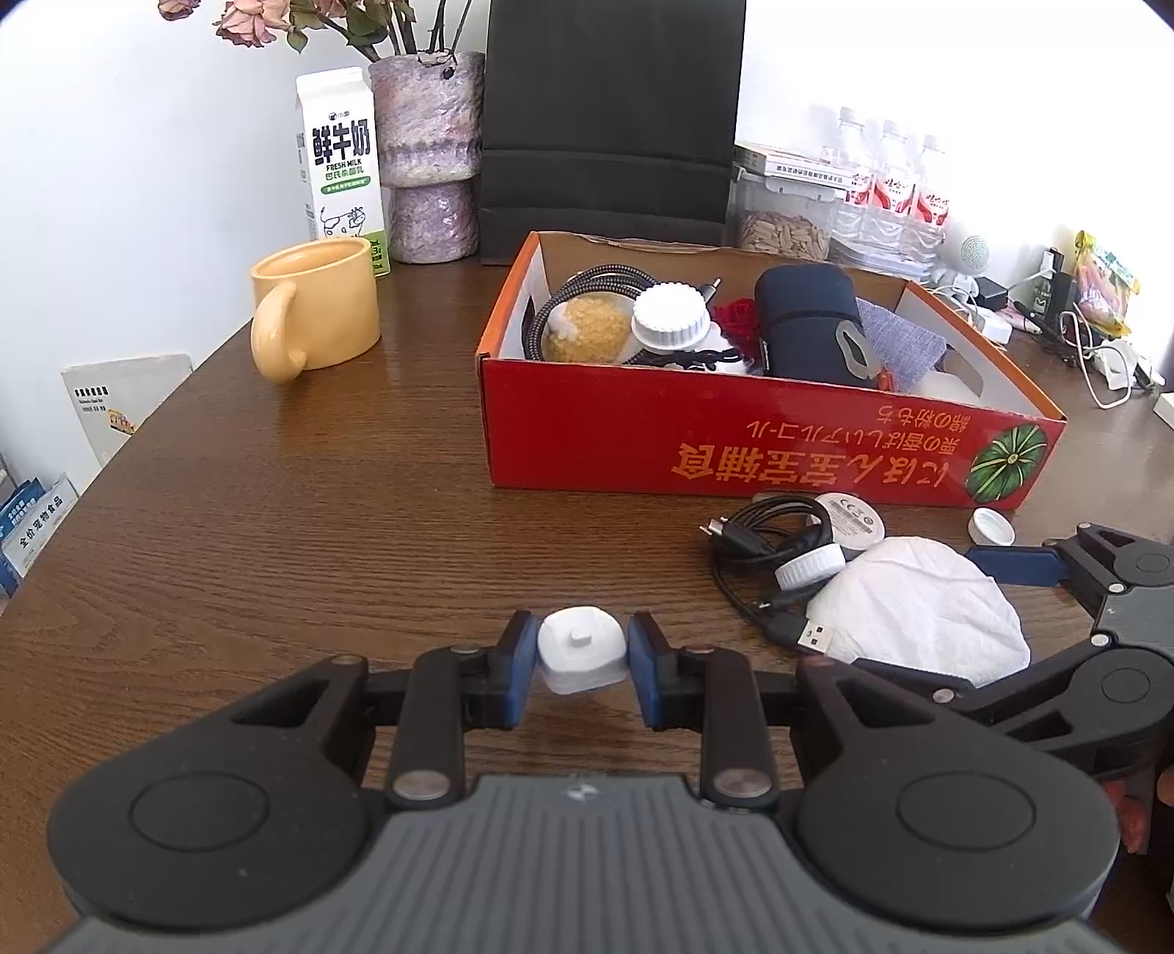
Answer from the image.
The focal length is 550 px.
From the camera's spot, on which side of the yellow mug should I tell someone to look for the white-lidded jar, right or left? Right
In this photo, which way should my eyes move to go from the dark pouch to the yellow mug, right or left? Left
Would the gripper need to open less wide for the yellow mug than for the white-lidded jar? No
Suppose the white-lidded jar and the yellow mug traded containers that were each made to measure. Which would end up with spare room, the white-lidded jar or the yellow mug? The white-lidded jar
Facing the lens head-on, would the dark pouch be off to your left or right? Left
